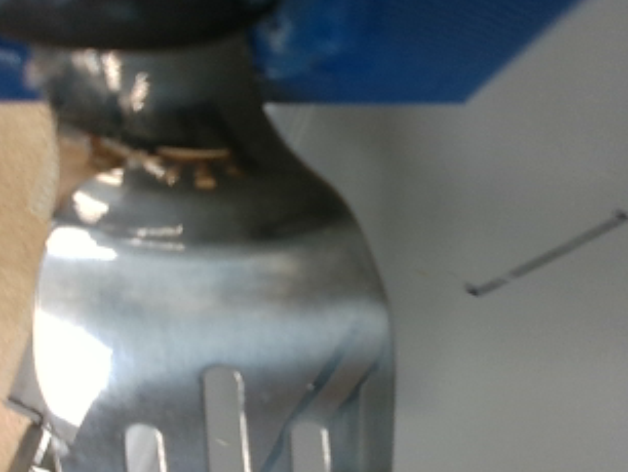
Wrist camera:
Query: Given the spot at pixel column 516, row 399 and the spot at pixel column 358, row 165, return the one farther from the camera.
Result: The spot at pixel column 516, row 399
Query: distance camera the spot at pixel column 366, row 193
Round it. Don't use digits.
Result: Six inches
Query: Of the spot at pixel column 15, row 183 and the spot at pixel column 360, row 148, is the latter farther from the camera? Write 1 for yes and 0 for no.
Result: 0
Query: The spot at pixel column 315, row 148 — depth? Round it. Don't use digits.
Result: Six inches
